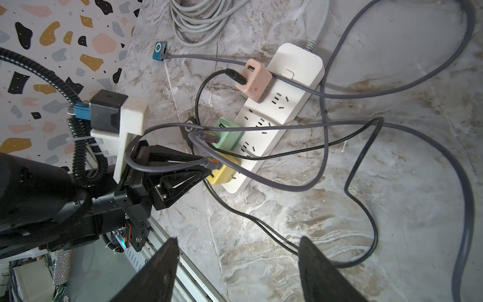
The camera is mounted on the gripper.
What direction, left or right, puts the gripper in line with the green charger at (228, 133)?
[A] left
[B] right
[A] left
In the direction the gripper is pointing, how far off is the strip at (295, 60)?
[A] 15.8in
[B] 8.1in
[B] 8.1in
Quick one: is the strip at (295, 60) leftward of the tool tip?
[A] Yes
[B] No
[B] No
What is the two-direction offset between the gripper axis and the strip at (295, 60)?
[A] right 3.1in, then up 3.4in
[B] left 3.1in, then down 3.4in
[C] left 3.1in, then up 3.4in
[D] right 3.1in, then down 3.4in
[A] right 3.1in, then up 3.4in
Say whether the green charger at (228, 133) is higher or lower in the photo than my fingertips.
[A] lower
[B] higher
[B] higher
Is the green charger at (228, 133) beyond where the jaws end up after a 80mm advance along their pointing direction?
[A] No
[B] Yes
[B] Yes
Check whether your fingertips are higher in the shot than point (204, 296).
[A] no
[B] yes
[B] yes
